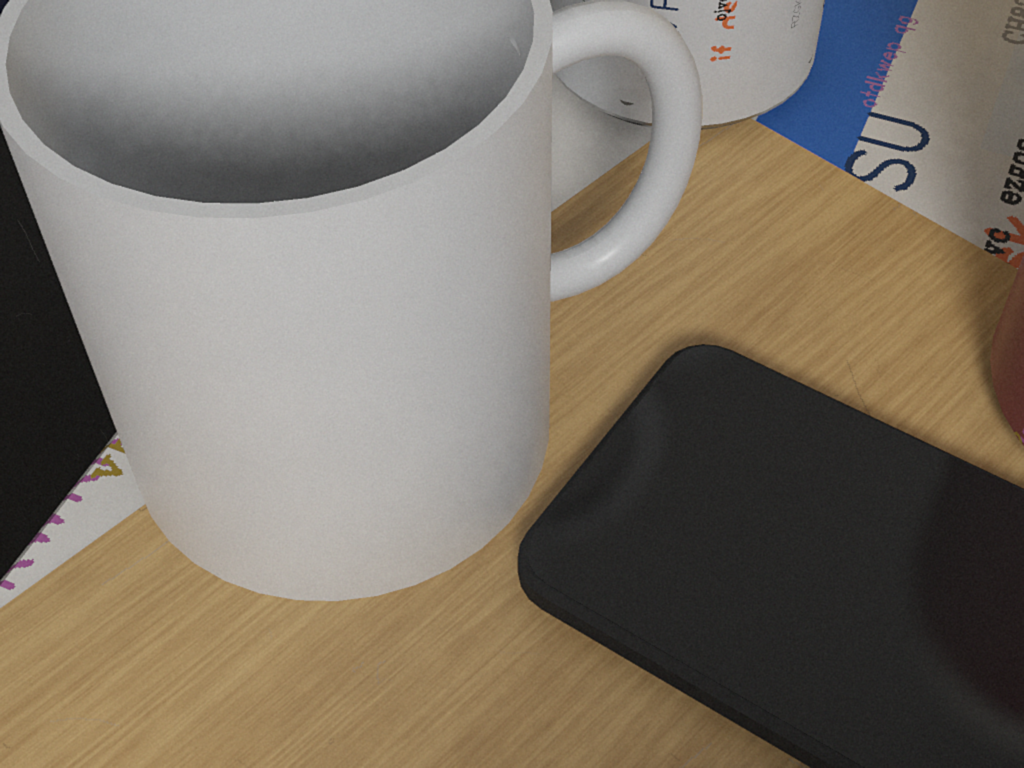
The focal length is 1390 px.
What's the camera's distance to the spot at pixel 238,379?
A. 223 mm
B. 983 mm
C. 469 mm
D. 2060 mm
A
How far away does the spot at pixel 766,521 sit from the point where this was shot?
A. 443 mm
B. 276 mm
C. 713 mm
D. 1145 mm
B
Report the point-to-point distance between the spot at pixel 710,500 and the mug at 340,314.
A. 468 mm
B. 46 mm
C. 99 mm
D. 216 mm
C
